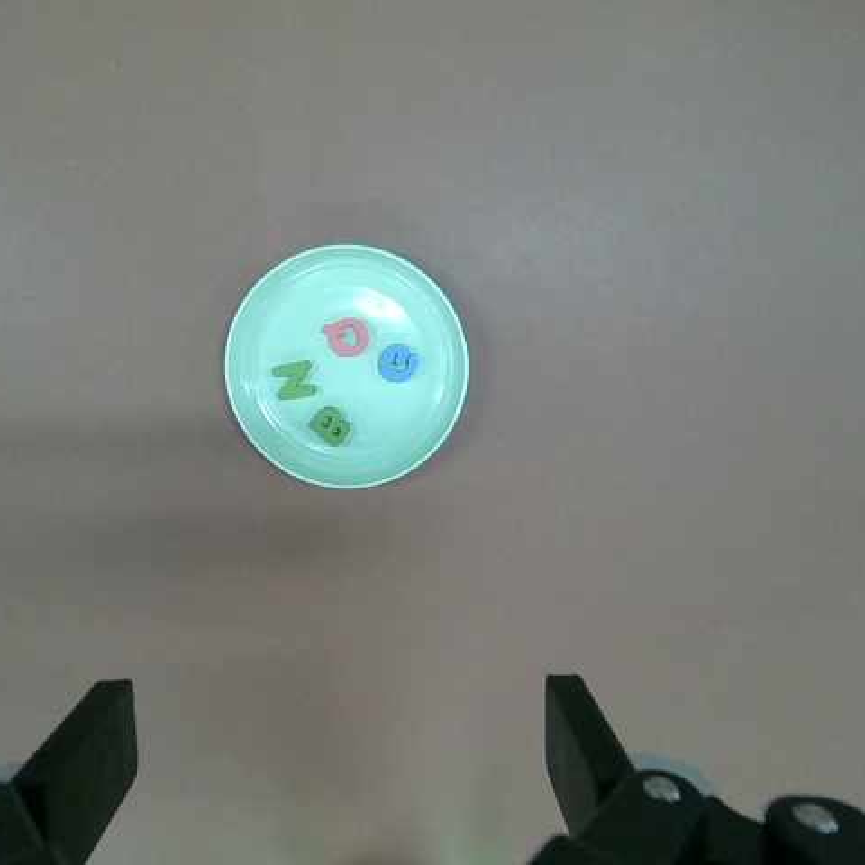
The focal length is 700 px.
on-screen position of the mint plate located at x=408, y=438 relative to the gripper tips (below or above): Above.
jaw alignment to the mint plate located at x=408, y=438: Right 3.3 centimeters / up 0.8 centimeters.
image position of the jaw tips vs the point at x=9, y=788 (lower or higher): Higher.
